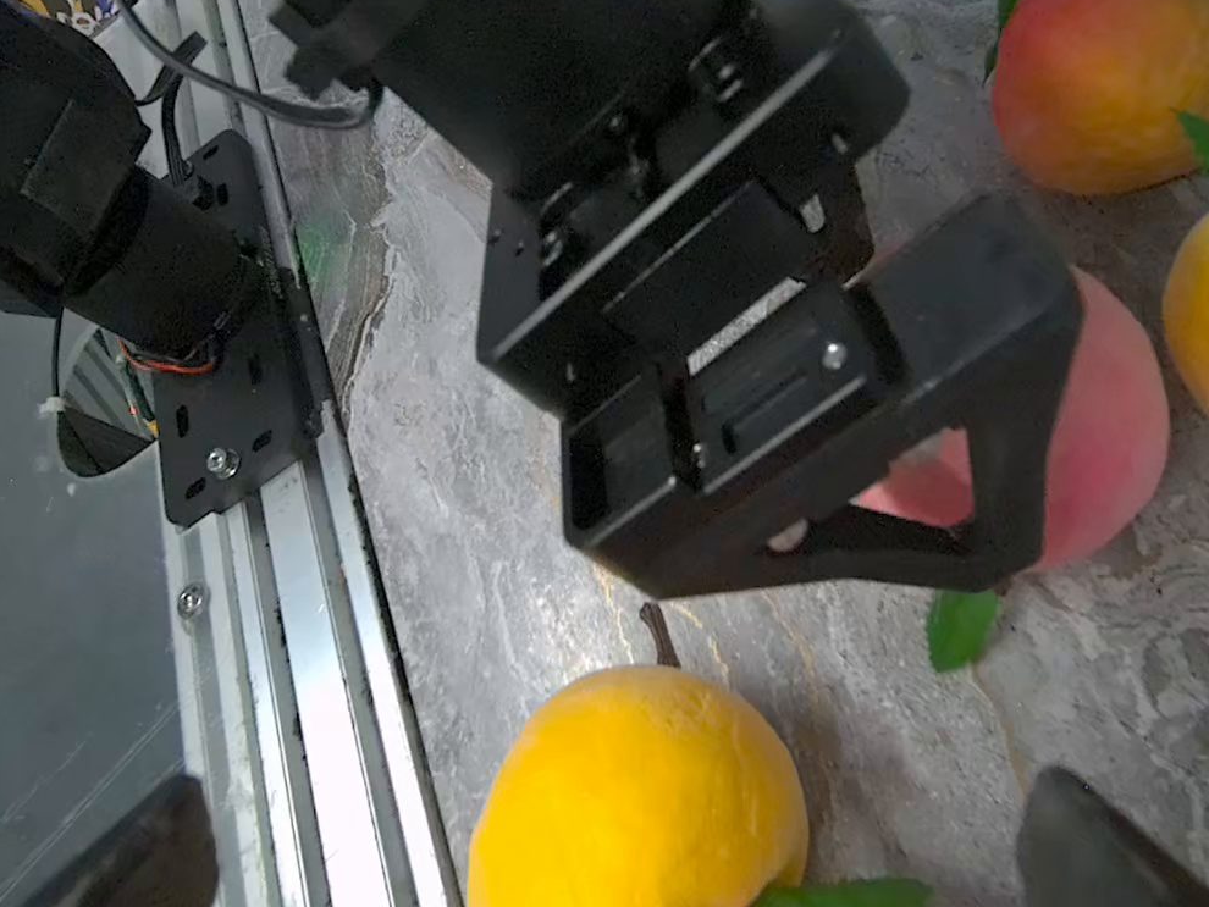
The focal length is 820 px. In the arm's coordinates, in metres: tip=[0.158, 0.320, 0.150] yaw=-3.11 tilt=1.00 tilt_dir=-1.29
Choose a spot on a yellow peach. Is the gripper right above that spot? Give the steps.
Yellow peach: pixel (630, 856)
Going straight down, the gripper lands at: (794, 825)
Error right in the image ≈ -0.028 m
Error up in the image ≈ -0.005 m
Image right, in the arm's axes = (cos(yaw), sin(yaw)) = (cos(-3.11), sin(-3.11)) = (-1.000, -0.032)
Image up, in the arm's axes = (-sin(yaw), cos(yaw)) = (0.032, -1.000)
Move = error right × image right + error up × image up = -0.028 × (-1.000, -0.032) + (-0.005) × (0.032, -1.000) = (0.028, 0.006) m
New position = tip + move = (0.158, 0.320) + (0.028, 0.006) = (0.186, 0.326) m
Distance to move = √(0.028² + 0.006²) = 0.029 m
Lined up (within 0.02 m)? 0.029 ≥ 0.02, so no
